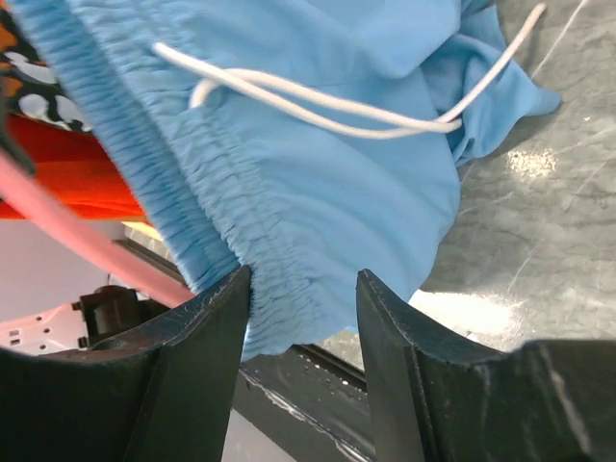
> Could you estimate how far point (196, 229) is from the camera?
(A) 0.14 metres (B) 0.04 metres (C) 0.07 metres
(A)
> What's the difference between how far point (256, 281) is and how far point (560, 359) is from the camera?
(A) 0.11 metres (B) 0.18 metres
(A)
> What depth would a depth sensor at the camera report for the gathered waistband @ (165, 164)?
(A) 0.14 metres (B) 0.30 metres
(A)
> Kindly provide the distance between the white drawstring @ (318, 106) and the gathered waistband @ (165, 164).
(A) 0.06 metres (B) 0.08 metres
(B)
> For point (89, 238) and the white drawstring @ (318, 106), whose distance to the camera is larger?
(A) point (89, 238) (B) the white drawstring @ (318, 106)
(B)
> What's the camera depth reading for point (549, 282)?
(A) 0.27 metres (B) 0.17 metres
(A)
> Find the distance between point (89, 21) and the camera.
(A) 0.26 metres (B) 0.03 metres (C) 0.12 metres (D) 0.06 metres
(C)
